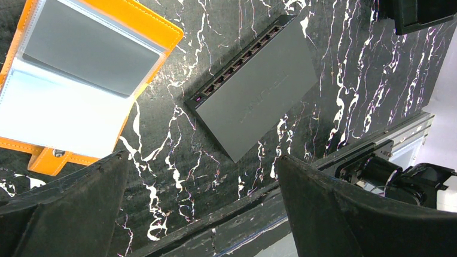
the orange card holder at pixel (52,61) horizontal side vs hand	Left
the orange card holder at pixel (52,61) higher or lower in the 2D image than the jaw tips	Higher
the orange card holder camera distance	18.9 cm
